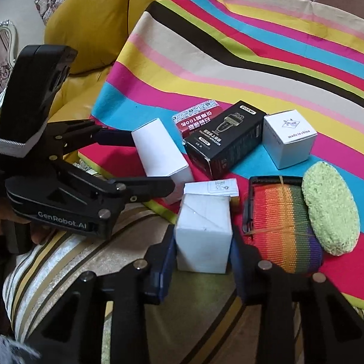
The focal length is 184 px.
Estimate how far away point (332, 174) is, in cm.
12.7
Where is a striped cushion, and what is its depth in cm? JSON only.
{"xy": [81, 264], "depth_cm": 10.5}
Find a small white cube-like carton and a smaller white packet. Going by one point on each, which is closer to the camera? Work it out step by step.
Small white cube-like carton: at (202, 231), depth ≈ 10.0 cm
Smaller white packet: at (216, 188), depth ≈ 14.8 cm
Compare the depths: 10.0 < 14.8
Closer to the camera: small white cube-like carton
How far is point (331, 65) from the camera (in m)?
0.29
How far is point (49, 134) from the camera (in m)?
0.12
